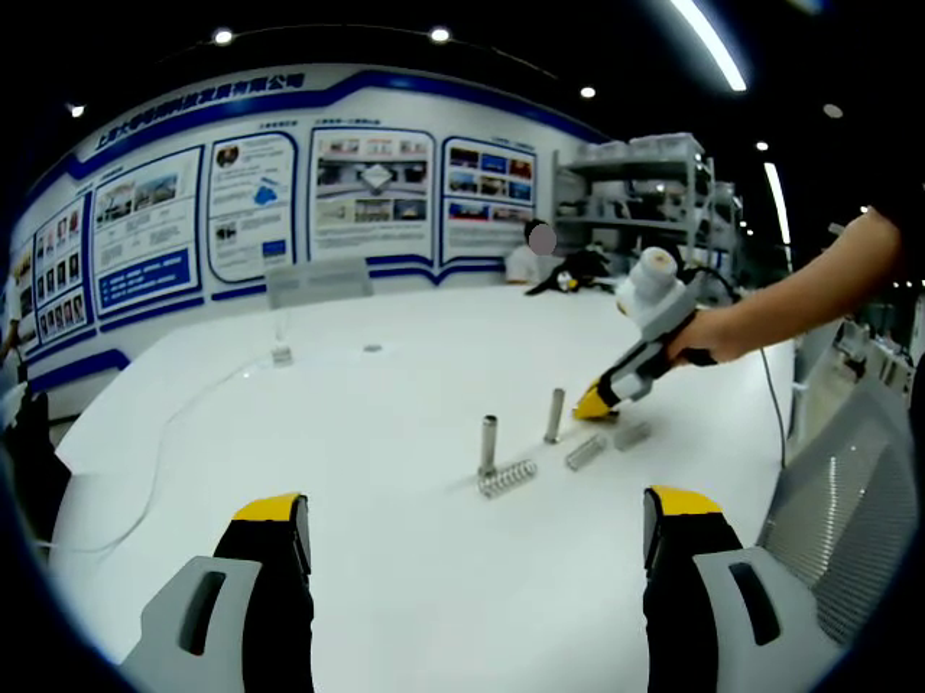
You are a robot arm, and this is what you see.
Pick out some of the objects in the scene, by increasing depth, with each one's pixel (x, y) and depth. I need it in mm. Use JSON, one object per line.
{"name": "metal spring", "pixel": [503, 480], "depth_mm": 241}
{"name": "silver metal rod", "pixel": [486, 468], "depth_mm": 251}
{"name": "metal spring", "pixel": [594, 446], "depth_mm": 280}
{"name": "silver metal rod", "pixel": [558, 396], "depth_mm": 282}
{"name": "grey mesh chair", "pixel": [288, 286], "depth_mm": 950}
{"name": "white storage box", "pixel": [681, 145], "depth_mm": 1523}
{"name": "white storage box", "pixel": [617, 149], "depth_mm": 2048}

